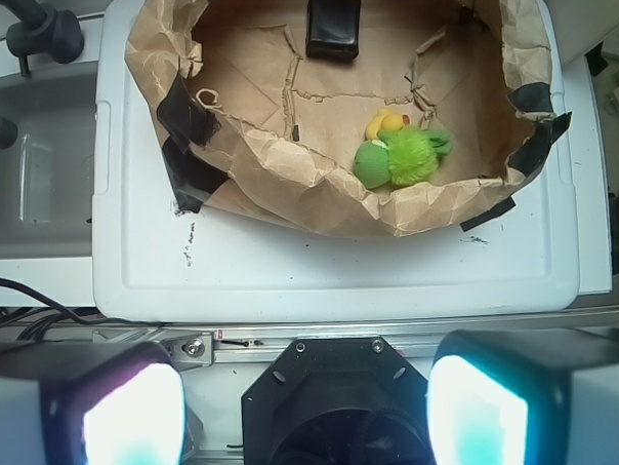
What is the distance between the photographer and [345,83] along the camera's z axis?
0.295 m

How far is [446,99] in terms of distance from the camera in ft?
0.958

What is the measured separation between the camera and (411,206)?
0.584 feet

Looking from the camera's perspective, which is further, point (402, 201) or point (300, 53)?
point (300, 53)

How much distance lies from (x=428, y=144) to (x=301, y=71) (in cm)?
12.5

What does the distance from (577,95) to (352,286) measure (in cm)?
26.2

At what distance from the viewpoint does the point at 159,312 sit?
10.26 inches

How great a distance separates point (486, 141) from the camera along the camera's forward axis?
28.6 centimetres

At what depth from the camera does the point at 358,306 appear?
26.6cm

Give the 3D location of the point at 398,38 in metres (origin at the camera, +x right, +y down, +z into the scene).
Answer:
(0.079, -0.172, 0.299)

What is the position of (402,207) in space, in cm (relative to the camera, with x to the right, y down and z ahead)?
(4.8, -1.3, 17.7)

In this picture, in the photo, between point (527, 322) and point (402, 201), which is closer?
point (402, 201)

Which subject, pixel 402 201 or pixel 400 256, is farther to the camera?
pixel 400 256

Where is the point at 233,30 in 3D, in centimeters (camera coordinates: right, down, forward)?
(-6.7, -18.0, 29.4)

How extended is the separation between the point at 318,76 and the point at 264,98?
0.050 metres

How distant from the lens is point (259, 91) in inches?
11.49

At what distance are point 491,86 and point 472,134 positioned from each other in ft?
0.136

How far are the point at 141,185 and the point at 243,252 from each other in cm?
10.0

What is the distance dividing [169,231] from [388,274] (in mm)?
178

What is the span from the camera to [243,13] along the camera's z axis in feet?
0.962

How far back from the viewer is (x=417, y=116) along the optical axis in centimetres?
29.3
